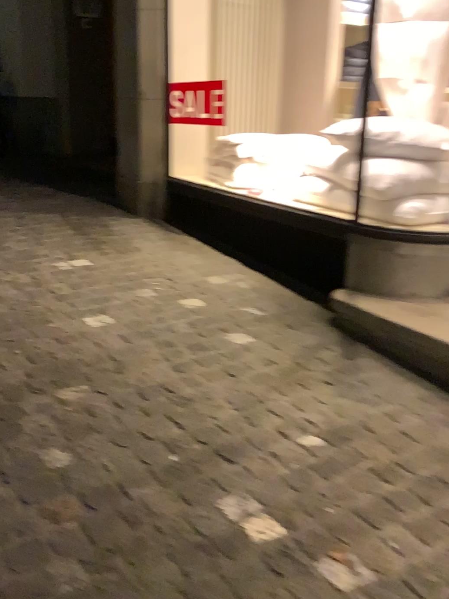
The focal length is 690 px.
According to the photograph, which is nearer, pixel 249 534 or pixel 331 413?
pixel 249 534

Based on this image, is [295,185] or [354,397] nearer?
[354,397]

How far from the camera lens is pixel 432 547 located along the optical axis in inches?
66.1

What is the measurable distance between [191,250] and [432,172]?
150 centimetres

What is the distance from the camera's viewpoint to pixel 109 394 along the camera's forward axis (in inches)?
92.2

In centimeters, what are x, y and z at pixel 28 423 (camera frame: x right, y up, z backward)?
(-61, -38, -215)

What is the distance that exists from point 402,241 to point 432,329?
489 millimetres

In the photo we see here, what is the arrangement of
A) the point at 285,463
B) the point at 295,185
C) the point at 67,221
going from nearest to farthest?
the point at 285,463 < the point at 295,185 < the point at 67,221

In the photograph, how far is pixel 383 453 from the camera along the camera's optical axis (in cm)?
206

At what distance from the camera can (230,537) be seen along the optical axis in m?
1.69

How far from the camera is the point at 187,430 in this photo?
7.06ft

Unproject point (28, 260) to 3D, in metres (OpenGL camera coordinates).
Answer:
(-1.03, 0.20, -3.62)

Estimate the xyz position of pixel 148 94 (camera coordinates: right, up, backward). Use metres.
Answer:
(-0.49, 1.33, -4.47)

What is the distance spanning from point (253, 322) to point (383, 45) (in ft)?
6.30

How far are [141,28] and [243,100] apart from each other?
32.2 inches

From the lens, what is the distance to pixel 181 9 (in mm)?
4356

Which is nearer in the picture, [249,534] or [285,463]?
[249,534]

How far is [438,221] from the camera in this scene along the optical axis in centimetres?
305

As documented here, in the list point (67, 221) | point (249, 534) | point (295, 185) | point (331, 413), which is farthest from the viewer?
point (67, 221)

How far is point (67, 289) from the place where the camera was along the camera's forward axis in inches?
127

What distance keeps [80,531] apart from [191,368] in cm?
95

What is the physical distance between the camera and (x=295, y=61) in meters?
4.78

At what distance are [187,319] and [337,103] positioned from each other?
7.67ft
